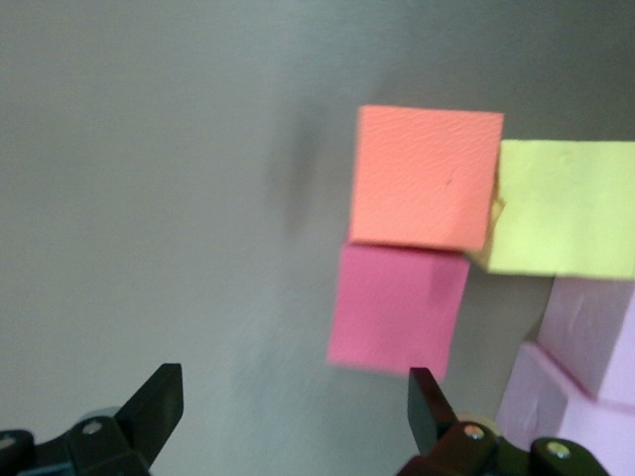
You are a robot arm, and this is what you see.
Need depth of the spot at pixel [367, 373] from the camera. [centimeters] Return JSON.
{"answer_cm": 25.4}
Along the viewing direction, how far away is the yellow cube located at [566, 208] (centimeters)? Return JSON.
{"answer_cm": 16.4}
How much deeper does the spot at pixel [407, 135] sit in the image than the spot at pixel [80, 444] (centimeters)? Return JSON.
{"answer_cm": 6.8}
